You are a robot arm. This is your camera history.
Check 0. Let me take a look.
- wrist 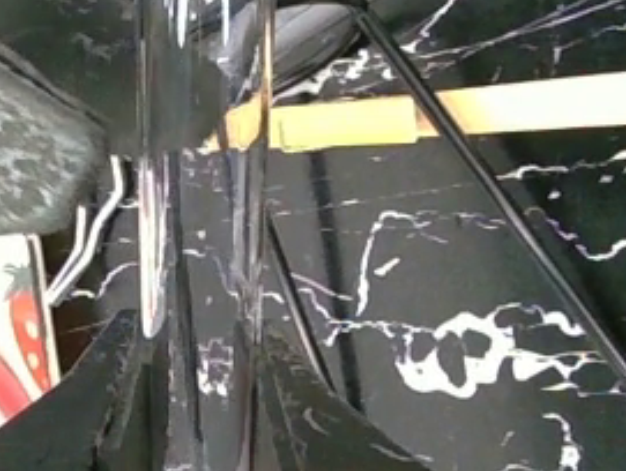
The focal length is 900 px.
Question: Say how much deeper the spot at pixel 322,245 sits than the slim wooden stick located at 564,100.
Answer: ~7.6 centimetres

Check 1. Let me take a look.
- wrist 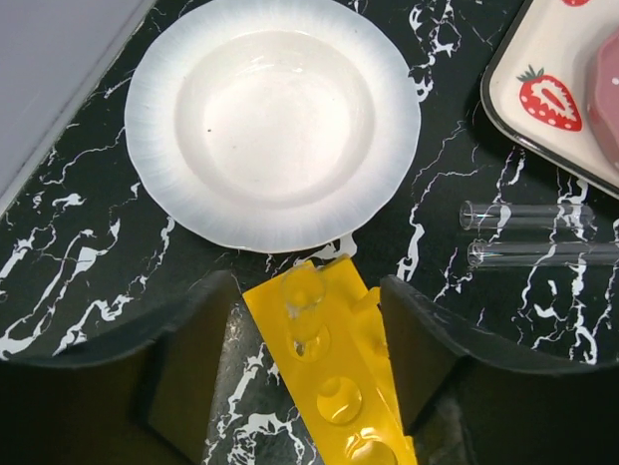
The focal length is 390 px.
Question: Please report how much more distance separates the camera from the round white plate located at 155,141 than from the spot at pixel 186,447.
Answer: ~17.0 centimetres

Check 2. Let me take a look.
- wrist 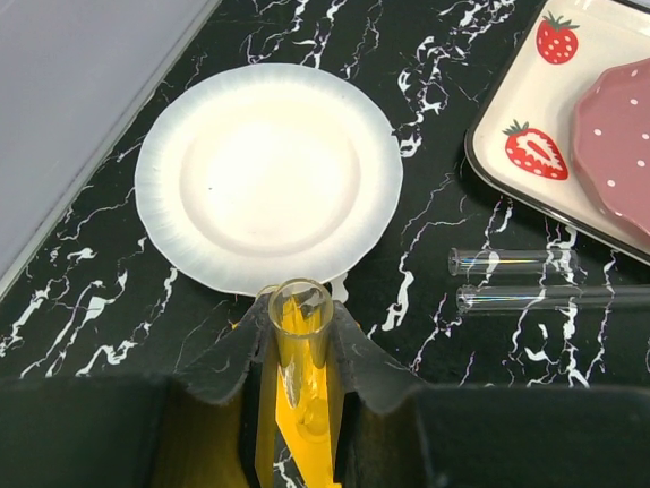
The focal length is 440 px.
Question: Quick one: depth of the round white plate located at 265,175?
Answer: ~37.5 centimetres

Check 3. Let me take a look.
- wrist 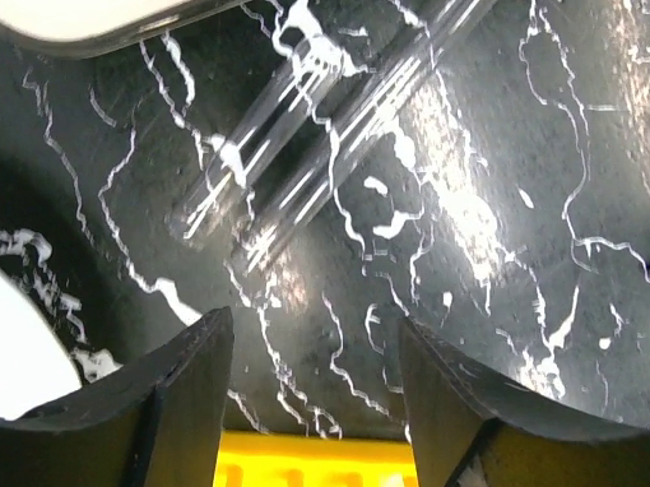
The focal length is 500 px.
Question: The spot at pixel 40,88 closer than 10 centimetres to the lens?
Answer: no

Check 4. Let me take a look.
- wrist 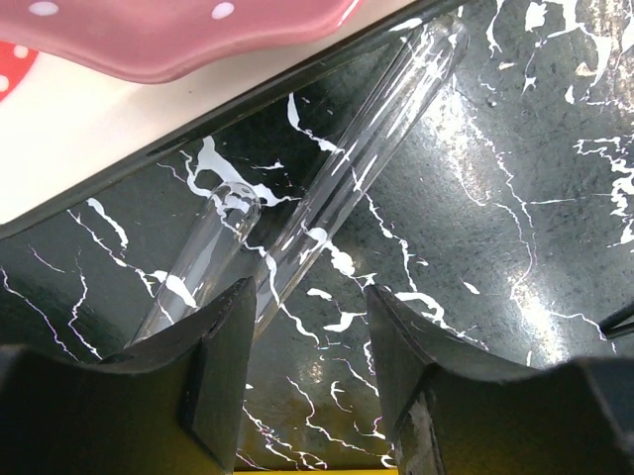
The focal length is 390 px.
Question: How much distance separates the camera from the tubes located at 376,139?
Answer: ~14.0 centimetres

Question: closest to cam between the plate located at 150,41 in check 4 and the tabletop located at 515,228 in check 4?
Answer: the plate

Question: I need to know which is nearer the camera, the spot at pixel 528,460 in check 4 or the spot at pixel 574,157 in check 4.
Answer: the spot at pixel 528,460 in check 4

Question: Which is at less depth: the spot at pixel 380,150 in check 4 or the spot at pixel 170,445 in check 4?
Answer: the spot at pixel 170,445 in check 4

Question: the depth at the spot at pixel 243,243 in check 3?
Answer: ~22.8 centimetres

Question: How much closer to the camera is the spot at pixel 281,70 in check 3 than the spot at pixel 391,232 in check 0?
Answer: 8.7 centimetres

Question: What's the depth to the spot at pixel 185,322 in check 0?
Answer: ~10.7 centimetres

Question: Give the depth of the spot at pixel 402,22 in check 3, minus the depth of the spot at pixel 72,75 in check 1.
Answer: -12.1 centimetres

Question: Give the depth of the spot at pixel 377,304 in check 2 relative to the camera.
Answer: ~34.4 centimetres

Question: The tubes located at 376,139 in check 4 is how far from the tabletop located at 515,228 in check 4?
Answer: ~7.1 centimetres

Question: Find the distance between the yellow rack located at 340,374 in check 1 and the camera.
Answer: ~18.5 centimetres

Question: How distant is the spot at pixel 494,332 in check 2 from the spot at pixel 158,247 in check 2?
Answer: ~25.8 centimetres

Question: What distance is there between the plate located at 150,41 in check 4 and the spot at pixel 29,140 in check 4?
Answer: ~6.4 centimetres

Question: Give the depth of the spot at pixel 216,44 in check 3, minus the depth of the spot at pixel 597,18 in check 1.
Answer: -15.3 centimetres

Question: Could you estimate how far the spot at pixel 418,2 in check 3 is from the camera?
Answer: ~19.6 centimetres

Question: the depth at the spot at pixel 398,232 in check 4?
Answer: ~16.0 centimetres

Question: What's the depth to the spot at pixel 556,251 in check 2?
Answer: ~36.0 centimetres

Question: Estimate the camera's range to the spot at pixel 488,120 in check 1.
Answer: ~32.5 centimetres

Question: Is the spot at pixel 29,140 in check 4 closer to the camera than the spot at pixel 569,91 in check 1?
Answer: yes

